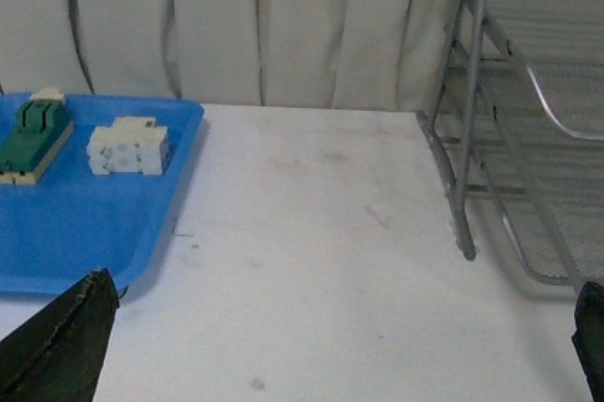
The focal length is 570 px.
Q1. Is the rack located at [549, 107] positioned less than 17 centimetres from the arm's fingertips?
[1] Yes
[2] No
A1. [2]

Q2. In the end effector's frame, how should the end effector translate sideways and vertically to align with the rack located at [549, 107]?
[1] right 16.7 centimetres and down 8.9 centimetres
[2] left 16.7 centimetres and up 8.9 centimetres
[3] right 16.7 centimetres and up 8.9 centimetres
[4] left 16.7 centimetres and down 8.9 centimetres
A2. [1]

